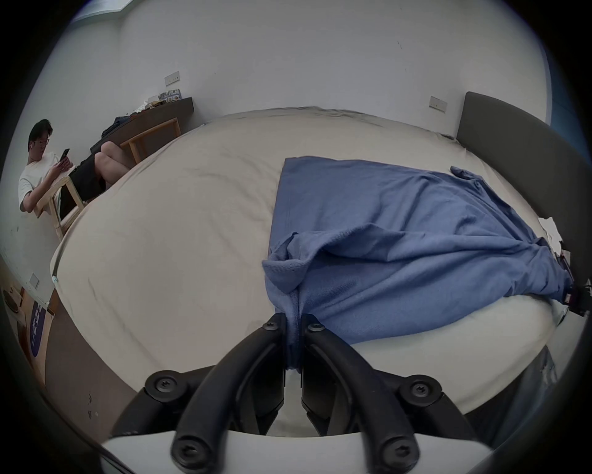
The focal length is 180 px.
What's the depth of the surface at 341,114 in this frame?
870 mm
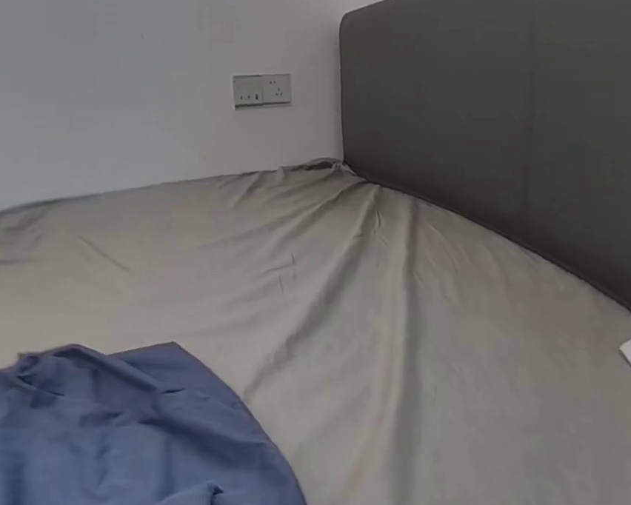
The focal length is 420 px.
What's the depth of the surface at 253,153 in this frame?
1288 mm
